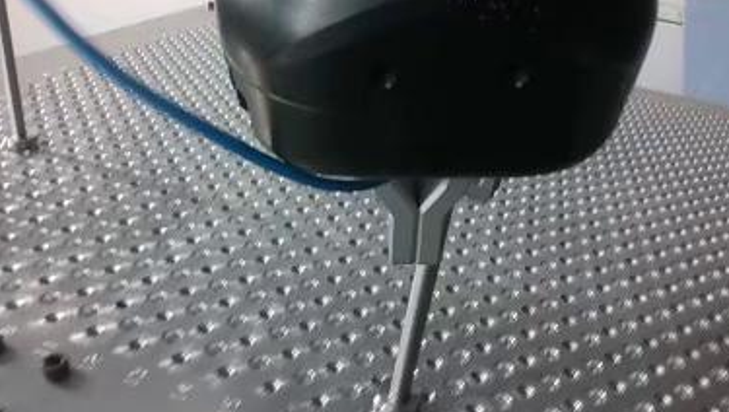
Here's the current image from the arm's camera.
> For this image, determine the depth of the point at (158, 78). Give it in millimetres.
Around 538 millimetres.
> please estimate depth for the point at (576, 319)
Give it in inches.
Approximately 12.0 inches.
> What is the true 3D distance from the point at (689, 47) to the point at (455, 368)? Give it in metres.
The distance is about 1.017 metres.
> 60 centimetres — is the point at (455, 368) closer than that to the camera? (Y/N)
Y
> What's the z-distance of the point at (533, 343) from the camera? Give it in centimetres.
Estimated at 28.2 centimetres.
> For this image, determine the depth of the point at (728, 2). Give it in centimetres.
Depth: 106.3 centimetres.
